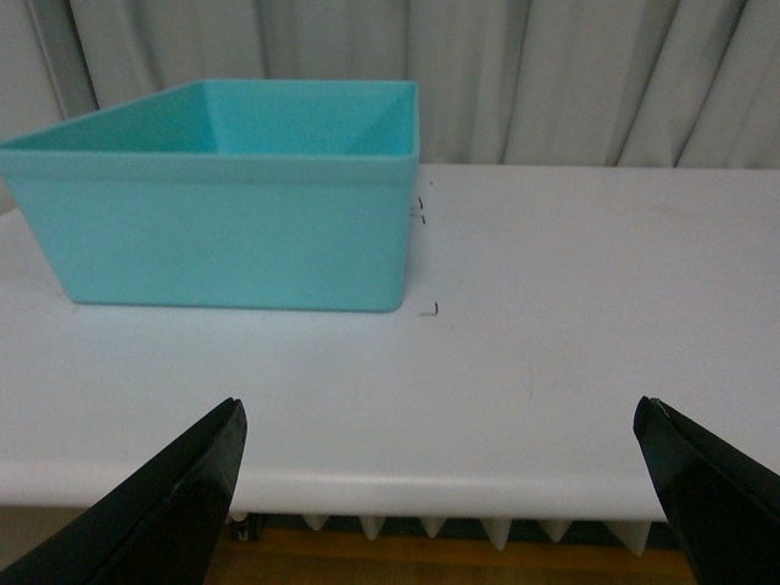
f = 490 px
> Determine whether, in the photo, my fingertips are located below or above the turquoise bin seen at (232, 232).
below
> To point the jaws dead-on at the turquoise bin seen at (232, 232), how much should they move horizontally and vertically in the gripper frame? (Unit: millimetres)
left by 111, then down by 51
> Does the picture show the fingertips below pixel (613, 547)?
no
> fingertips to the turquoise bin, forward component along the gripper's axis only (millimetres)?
219
